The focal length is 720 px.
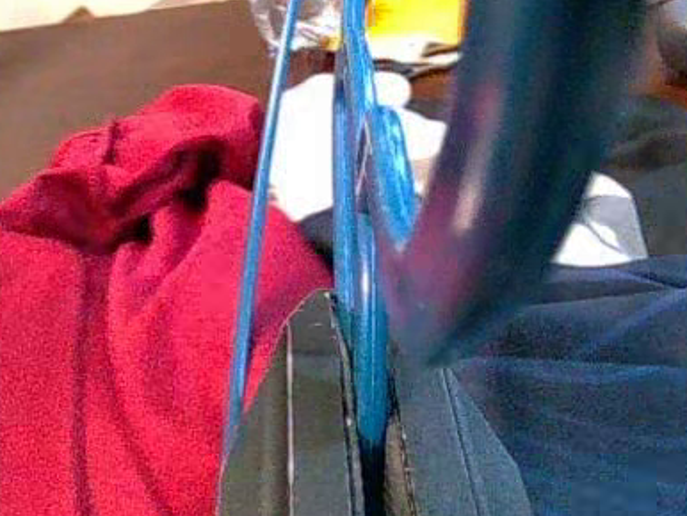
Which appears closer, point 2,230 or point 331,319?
point 331,319

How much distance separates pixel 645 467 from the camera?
143mm

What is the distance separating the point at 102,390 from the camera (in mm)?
191

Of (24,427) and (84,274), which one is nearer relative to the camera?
(24,427)

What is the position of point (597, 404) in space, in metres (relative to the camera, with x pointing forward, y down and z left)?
(0.155, 0.030, -0.052)

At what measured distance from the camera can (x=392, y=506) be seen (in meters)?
0.072

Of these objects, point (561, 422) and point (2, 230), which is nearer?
point (561, 422)

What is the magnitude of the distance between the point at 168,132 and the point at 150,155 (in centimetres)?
1.4

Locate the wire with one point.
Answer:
[349,86]

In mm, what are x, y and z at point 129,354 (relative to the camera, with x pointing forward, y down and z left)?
(193, 26, 58)

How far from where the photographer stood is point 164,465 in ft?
0.538

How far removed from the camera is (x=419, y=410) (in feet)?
0.253

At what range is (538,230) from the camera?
49 mm

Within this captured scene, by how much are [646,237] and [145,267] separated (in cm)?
17.6

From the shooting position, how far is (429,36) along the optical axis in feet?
1.566

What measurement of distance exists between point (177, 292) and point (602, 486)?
123 mm

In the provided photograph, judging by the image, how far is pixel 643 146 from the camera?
0.307 m
